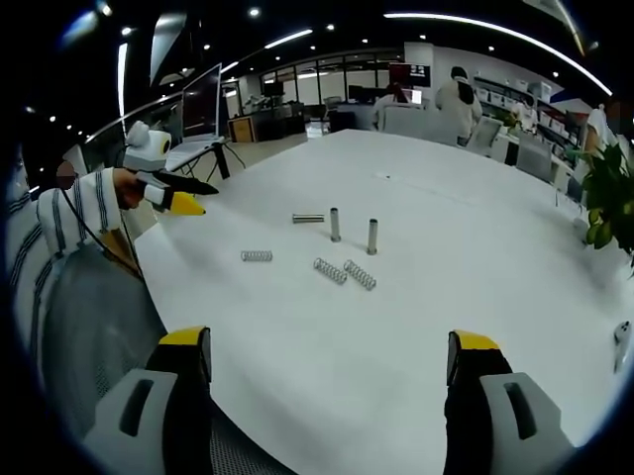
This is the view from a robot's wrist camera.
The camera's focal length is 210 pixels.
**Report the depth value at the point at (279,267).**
Approx. 0.308 metres.

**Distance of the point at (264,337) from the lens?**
Approx. 0.221 metres.

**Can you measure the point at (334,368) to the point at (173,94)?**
Approx. 6.689 metres.

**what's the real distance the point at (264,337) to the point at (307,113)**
Approx. 5.813 metres.

